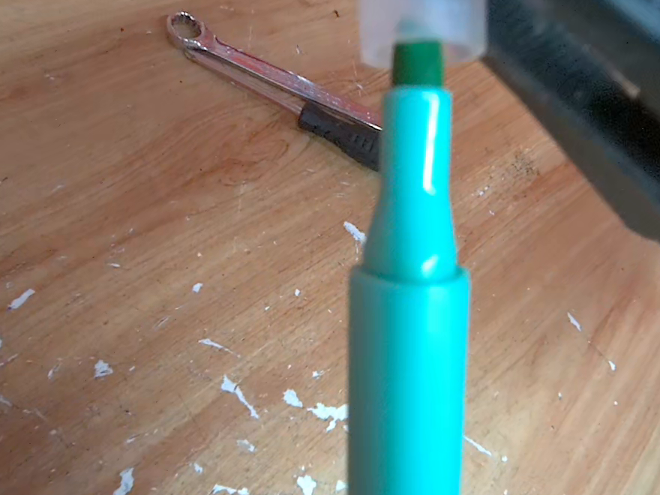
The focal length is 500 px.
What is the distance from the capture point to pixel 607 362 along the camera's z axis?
290 mm

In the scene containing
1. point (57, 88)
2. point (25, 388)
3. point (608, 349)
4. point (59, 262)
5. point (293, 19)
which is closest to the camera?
point (25, 388)

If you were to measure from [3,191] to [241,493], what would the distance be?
163mm

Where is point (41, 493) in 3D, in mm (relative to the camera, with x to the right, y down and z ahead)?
(-105, 86, 200)

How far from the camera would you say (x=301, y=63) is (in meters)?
0.323

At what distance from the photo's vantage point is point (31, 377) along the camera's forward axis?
21.6 centimetres

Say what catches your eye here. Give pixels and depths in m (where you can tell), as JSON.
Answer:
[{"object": "green pen", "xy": [405, 374]}, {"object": "metal wrench", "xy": [261, 71], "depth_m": 0.308}]

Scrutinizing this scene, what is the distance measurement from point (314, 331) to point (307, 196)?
2.84 inches

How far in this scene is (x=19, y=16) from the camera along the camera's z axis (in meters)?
0.285

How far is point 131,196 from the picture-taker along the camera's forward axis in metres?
0.259

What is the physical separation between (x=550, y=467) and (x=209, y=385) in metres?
0.179

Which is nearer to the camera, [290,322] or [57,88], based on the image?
[290,322]

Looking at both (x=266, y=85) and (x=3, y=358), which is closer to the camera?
(x=3, y=358)

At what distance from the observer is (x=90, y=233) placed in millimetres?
246

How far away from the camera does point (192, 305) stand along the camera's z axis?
9.59 inches

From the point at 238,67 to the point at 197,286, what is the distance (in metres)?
0.129

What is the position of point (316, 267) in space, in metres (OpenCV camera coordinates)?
(-0.005, 0.010, 0.268)

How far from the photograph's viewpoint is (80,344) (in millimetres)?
225
